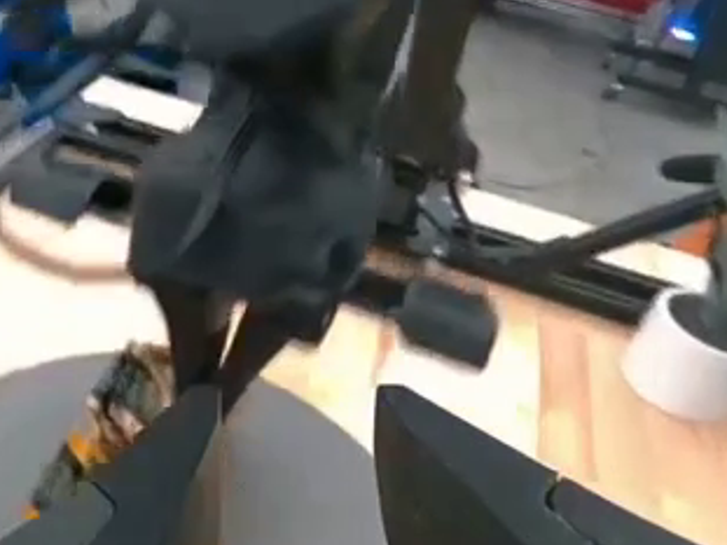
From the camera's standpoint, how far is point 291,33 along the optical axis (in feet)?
0.65

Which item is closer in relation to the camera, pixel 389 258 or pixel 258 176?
pixel 258 176

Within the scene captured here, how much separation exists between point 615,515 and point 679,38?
4.31 m

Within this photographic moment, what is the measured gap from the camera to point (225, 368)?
29.0 cm

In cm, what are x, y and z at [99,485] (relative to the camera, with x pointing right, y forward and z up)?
(-2.6, 7.0, -2.1)

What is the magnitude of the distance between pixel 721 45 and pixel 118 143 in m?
3.74

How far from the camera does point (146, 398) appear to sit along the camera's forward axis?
467 millimetres

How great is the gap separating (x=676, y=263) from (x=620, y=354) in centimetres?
20.1

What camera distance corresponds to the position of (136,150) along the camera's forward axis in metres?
0.80

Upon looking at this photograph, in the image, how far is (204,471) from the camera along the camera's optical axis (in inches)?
3.13

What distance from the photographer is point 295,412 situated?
0.57 meters

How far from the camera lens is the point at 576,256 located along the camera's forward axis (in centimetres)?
76.2

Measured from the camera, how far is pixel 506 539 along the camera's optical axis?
69 millimetres

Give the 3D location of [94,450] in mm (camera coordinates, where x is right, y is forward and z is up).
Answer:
(-160, 429, -106)

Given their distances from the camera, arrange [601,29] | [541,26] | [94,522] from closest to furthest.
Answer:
[94,522], [601,29], [541,26]

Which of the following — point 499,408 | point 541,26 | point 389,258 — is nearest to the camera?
point 499,408

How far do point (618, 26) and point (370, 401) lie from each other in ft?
13.38

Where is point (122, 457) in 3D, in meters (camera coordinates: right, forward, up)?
(-0.026, 0.077, -0.020)

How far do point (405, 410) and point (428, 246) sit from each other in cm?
68.3

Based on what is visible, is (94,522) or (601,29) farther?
(601,29)

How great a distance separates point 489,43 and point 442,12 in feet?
12.46

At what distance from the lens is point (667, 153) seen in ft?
11.53

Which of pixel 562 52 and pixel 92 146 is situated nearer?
pixel 92 146
